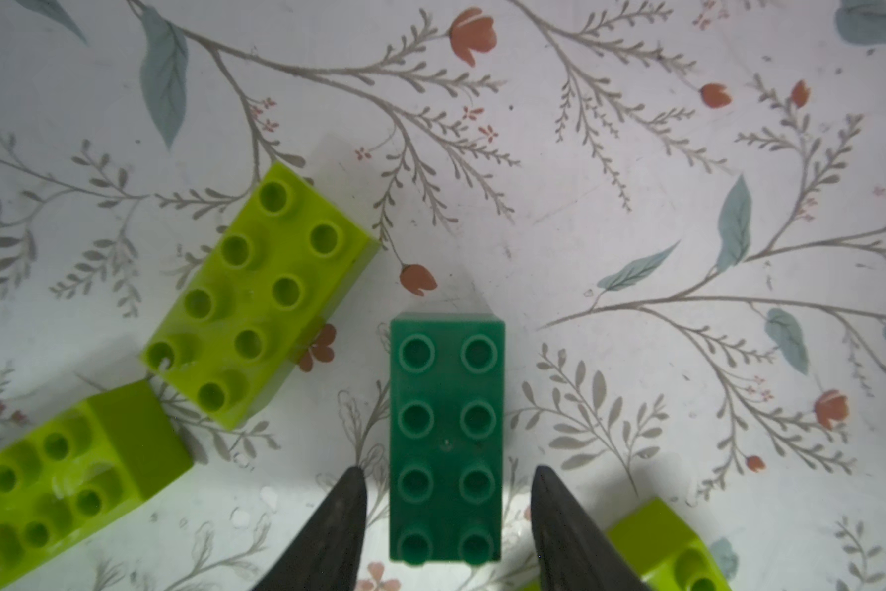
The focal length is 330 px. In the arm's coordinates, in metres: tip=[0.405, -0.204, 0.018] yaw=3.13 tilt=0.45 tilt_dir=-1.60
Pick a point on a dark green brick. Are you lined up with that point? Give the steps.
Dark green brick: pixel (447, 412)
Going straight down, the gripper lands at: (453, 483)
Error right in the image ≈ -0.002 m
Error up in the image ≈ 0.022 m
Image right, in the arm's axes = (cos(yaw), sin(yaw)) = (cos(3.13), sin(3.13)) = (-1.000, 0.012)
Image up, in the arm's axes = (-sin(yaw), cos(yaw)) = (-0.012, -1.000)
Move = error right · image right + error up · image up = -0.002 · (-1.000, 0.012) + 0.022 · (-0.012, -1.000) = (0.002, -0.022) m
Goal = tip + move = (0.405, -0.204) + (0.002, -0.022) = (0.407, -0.226) m
Distance to move = √(0.002² + (-0.022)²) = 0.022 m
Lined up (within 0.02 m)? 0.022 ≥ 0.02, so no
